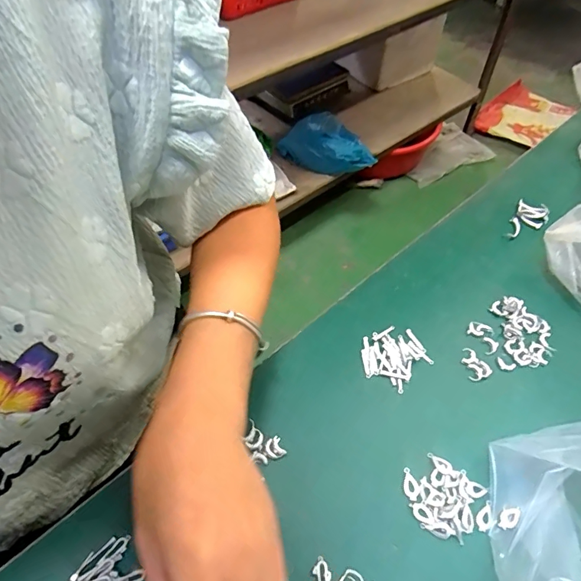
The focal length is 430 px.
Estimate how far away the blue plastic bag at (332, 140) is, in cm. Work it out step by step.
Opposite edges: (300, 120), (356, 171)
Physical size ≈ 22.5 cm
Size in the image = √((356 - 300)² + (171 - 120)²) = 76 px
Depth = focal length · physical size / size in the image = 430 · 22.5 / 76 = 127.3 cm
